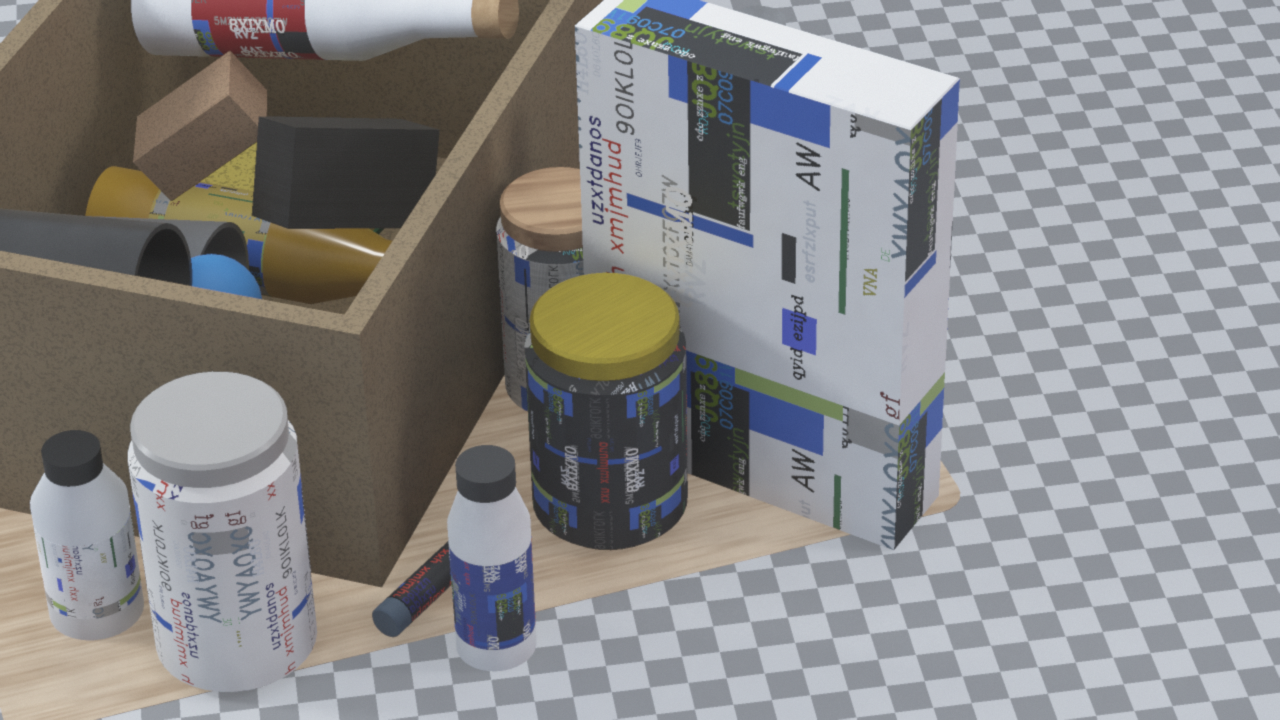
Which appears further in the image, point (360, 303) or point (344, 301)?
point (344, 301)

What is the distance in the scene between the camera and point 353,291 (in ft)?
6.209

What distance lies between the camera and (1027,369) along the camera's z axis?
186.2 cm

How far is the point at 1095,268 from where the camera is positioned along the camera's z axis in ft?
6.361

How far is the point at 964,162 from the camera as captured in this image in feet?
6.661

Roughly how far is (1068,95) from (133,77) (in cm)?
59.8

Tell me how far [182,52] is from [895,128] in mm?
536

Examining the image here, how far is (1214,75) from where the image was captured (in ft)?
6.903

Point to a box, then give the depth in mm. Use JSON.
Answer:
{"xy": [781, 246], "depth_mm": 1660}

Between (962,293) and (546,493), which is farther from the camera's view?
(962,293)

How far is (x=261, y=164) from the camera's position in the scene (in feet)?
6.086

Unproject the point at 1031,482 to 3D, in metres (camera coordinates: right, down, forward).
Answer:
(0.216, 0.068, 1.783)

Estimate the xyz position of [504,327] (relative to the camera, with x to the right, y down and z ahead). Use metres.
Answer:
(-0.076, -0.018, 1.812)

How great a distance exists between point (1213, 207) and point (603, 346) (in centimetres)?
49.6

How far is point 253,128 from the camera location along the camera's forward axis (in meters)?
1.881

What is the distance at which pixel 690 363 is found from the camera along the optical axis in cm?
174.3

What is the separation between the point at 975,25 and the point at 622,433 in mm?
587

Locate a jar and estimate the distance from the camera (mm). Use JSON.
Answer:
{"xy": [607, 411], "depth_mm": 1677}
